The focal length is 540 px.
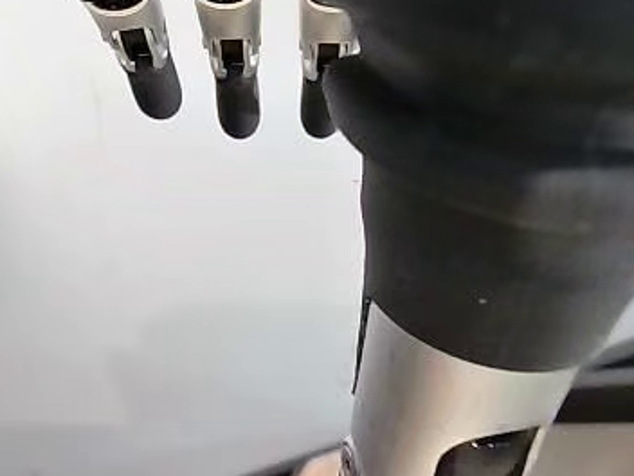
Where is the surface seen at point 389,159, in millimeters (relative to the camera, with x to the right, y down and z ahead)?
(9, -9, 66)

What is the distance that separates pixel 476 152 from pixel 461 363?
0.032 metres

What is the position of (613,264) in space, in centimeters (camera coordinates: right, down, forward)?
(3.5, 0.3, 6.5)

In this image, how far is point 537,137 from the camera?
2.23 inches

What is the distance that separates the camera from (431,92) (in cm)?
6.0

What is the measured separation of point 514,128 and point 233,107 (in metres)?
0.151

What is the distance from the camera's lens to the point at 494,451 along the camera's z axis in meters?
0.085

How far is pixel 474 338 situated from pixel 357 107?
0.034 meters

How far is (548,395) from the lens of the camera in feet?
0.264

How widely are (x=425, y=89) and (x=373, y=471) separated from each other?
69 millimetres

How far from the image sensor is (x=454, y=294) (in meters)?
0.071

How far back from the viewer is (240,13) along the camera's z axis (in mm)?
152

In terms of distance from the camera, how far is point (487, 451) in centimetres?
8.5

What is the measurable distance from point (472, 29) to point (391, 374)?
0.052 metres

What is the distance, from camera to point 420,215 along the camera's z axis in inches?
2.65

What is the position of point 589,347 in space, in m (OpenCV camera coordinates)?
(0.038, 0.015, 0.076)

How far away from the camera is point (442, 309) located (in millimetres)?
73
